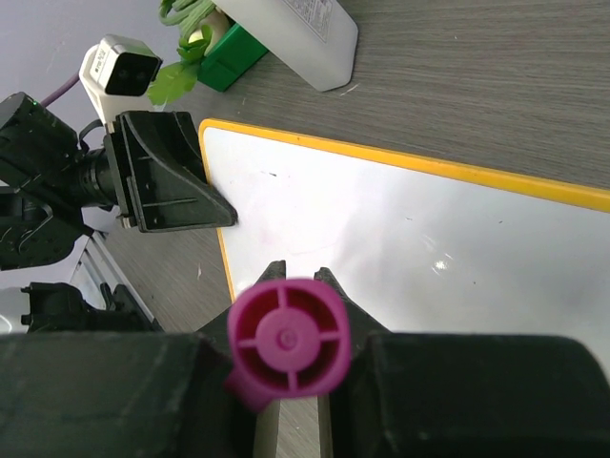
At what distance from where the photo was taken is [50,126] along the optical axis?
0.315 meters

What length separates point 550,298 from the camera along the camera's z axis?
0.149 metres

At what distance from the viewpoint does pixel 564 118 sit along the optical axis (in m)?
0.258

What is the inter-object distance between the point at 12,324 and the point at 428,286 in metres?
0.449

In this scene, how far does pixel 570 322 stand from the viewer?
14.5cm

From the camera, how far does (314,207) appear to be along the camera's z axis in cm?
22.6

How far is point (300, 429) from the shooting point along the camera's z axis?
1.095 ft

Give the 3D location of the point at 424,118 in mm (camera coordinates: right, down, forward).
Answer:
(105, -97, 329)

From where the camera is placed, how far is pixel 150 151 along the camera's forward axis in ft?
0.950

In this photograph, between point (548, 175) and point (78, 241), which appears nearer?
point (548, 175)

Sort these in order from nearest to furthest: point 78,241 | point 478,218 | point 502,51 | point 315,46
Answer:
point 478,218
point 502,51
point 315,46
point 78,241

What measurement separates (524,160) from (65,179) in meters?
0.386

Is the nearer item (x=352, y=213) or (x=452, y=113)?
(x=352, y=213)

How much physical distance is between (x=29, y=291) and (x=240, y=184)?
1.149 ft

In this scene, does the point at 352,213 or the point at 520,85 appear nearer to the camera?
the point at 352,213

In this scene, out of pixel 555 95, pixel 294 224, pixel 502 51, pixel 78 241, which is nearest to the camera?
pixel 294 224

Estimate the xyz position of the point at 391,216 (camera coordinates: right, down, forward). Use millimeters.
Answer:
(43, -6, 187)

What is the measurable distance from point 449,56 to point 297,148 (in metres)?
0.199

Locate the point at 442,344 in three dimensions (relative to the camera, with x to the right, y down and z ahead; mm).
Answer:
(13, 11, 36)

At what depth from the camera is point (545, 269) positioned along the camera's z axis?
0.478 ft

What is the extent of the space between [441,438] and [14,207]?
42.5 cm

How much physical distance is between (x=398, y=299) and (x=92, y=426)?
0.183 metres

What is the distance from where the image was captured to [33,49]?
57.4 cm
